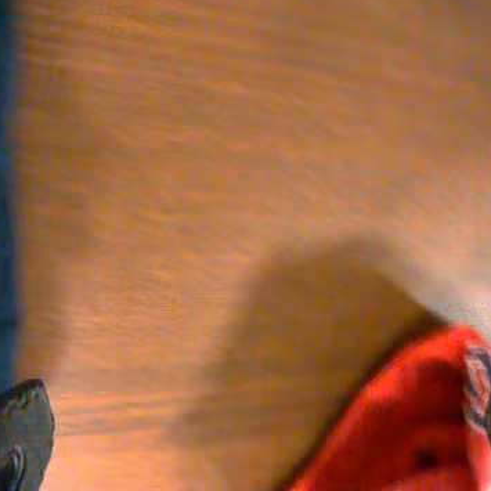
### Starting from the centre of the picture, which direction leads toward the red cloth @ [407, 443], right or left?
Right.

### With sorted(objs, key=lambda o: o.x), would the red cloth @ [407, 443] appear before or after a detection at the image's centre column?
After.

